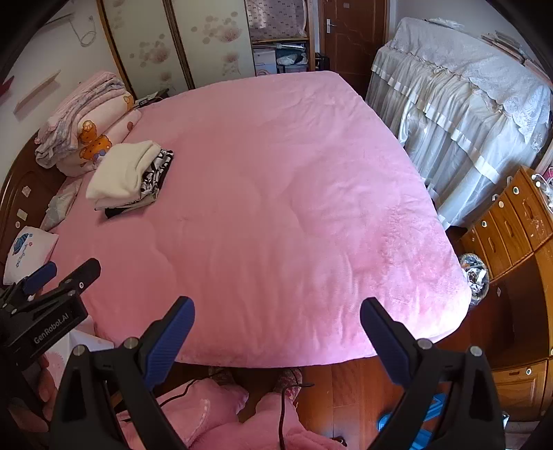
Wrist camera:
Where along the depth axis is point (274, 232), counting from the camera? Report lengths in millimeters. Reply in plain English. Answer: About 573 millimetres.
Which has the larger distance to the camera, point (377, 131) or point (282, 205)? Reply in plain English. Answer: The farther one is point (377, 131).
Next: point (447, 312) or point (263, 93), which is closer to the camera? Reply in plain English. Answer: Going with point (447, 312).
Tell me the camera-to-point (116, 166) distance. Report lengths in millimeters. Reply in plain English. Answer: 654 millimetres or so.
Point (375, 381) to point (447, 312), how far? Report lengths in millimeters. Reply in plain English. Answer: Estimated: 687 millimetres.
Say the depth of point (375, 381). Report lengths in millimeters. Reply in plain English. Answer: Looks like 842 millimetres.
